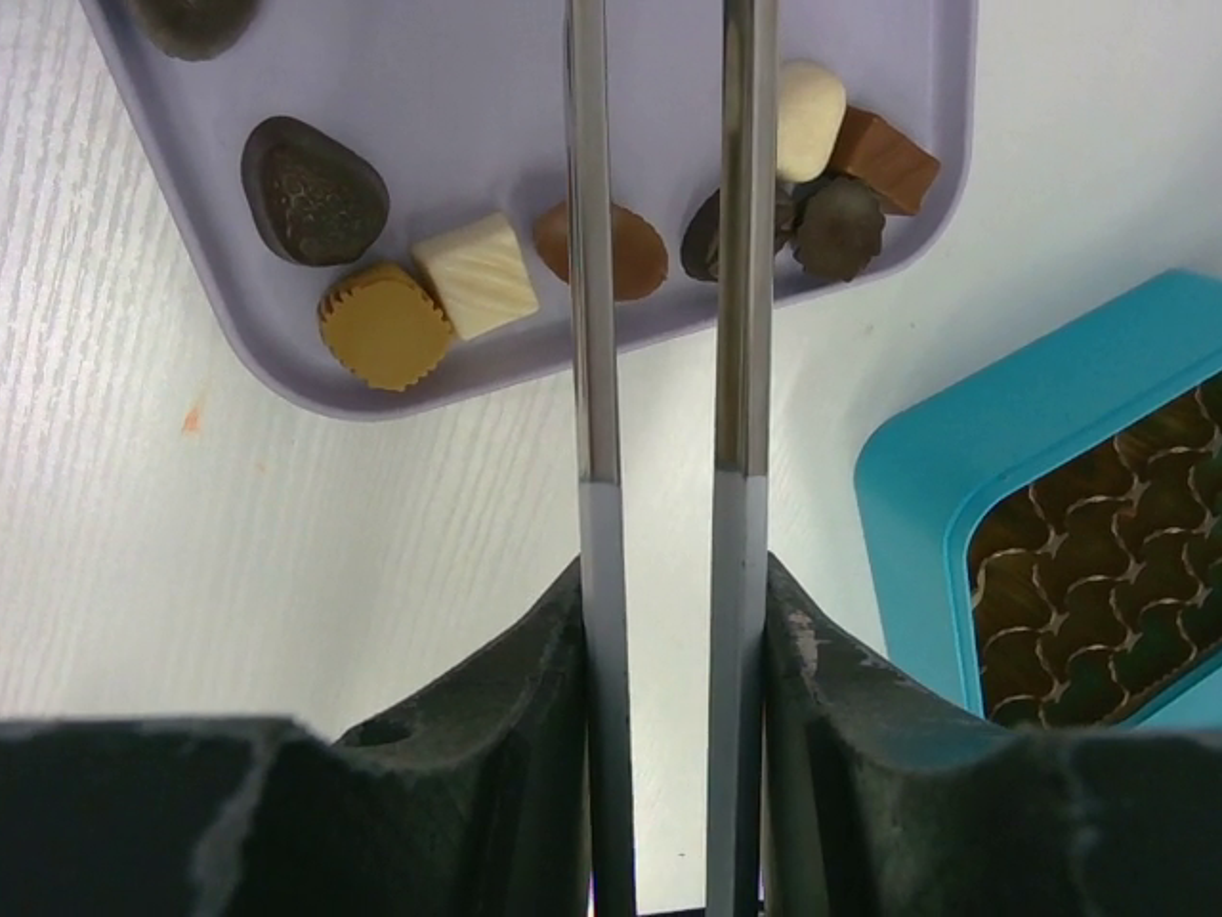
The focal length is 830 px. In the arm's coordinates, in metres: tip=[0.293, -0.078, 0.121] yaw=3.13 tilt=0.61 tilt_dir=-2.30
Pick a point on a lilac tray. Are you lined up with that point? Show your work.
Lilac tray: pixel (422, 77)
Where the gripper would land, going straight down: (517, 379)
Offset right in the image ≈ -0.017 m
Offset up in the image ≈ 0.081 m
Image right, in the arm's axes = (cos(yaw), sin(yaw)) = (cos(3.13), sin(3.13)) = (-1.000, 0.012)
Image up, in the arm's axes = (-sin(yaw), cos(yaw)) = (-0.012, -1.000)
Move = offset right * image right + offset up * image up = -0.017 * (-1.000, 0.012) + 0.081 * (-0.012, -1.000) = (0.016, -0.081) m
Goal = tip + move = (0.293, -0.078) + (0.016, -0.081) = (0.309, -0.159) m
Distance to move = sqrt(0.016^2 + (-0.081)^2) = 0.083 m
Lined up (within 0.02 m)? 0.083 >= 0.02, so no
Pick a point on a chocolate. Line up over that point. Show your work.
Chocolate: pixel (317, 191)
Where the gripper would land, going straight down: (517, 379)
Offset right in the image ≈ -0.046 m
Offset up in the image ≈ 0.057 m
Image right, in the arm's axes = (cos(yaw), sin(yaw)) = (cos(3.13), sin(3.13)) = (-1.000, 0.012)
Image up, in the arm's axes = (-sin(yaw), cos(yaw)) = (-0.012, -1.000)
Move = offset right * image right + offset up * image up = -0.046 * (-1.000, 0.012) + 0.057 * (-0.012, -1.000) = (0.045, -0.058) m
Goal = tip + move = (0.293, -0.078) + (0.045, -0.058) = (0.338, -0.136) m
Distance to move = sqrt(0.045^2 + (-0.058)^2) = 0.073 m
Lined up already (within 0.02 m)? 0.073 >= 0.02, so no
